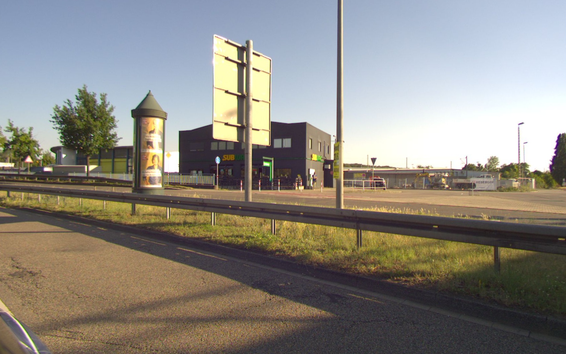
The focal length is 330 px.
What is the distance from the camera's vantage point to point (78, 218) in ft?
34.7

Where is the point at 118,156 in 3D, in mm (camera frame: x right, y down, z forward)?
(-26717, -3293, 54689)

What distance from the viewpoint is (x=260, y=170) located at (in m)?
46.2

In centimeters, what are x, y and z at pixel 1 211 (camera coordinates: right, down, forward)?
(-1141, 134, 1381)

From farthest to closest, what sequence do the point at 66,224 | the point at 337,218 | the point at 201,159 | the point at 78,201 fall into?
the point at 201,159, the point at 78,201, the point at 66,224, the point at 337,218

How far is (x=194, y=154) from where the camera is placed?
142 feet

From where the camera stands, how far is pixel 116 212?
38.5ft

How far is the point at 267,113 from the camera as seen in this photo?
38.2 ft

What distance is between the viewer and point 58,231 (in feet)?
29.4

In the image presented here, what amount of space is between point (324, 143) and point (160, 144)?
1150 inches

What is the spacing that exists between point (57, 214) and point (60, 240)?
489 centimetres

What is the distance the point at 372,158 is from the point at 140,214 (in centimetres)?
2566

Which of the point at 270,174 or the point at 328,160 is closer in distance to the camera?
the point at 270,174

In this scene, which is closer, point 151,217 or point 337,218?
point 337,218

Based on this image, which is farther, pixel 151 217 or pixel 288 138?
pixel 288 138

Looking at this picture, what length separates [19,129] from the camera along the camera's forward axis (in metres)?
40.9

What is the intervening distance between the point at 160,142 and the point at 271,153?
22.2 metres

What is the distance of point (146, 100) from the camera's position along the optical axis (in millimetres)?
16962

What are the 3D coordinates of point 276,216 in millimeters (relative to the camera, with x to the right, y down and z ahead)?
(-124, 712, 6247)

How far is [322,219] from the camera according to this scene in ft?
18.3

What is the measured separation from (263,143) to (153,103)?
8502 millimetres

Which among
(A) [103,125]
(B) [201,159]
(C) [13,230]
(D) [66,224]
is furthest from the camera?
(B) [201,159]

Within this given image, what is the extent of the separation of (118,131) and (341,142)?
3467cm
